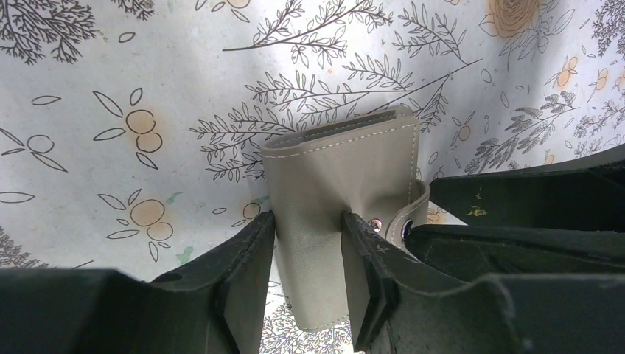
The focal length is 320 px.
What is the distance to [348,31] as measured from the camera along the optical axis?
0.137 m

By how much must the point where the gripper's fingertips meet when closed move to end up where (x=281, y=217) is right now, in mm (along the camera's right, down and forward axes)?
(-12, -3, -11)

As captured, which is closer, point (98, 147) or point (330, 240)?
point (98, 147)

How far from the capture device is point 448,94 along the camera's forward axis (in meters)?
0.173

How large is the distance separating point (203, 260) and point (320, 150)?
6.4 cm

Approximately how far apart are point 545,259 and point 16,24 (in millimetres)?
187

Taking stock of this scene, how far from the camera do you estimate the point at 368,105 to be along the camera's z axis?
154 millimetres

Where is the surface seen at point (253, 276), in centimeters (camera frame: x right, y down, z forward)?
(-1.8, 2.8, 9.3)

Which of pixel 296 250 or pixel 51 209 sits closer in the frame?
pixel 51 209

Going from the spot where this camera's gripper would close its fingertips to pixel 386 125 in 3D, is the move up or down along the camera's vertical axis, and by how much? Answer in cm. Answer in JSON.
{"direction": "up", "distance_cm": 4.3}

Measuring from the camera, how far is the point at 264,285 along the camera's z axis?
11.2 centimetres

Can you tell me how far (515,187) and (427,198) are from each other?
4.9 cm

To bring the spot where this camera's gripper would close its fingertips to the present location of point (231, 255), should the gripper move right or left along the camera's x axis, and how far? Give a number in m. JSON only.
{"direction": "left", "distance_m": 0.021}

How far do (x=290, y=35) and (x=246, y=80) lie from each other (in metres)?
0.026

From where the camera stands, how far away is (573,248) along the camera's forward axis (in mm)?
105

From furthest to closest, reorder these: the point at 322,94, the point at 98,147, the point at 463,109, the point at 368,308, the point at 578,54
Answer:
the point at 578,54 → the point at 463,109 → the point at 322,94 → the point at 98,147 → the point at 368,308

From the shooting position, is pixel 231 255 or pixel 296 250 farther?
pixel 296 250

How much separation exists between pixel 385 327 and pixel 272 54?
0.352 ft

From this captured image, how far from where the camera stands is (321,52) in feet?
0.445

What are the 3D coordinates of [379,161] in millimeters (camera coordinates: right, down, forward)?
(30, -8, 143)

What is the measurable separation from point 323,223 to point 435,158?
85 mm

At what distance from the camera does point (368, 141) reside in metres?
0.136

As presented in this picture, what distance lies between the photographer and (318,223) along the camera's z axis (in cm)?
14.4

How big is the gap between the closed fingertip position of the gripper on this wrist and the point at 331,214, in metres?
0.012

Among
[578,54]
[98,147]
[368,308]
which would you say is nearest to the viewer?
[368,308]

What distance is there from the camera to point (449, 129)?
0.596 ft

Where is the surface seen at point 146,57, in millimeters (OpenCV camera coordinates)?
(-59, -43, 110)
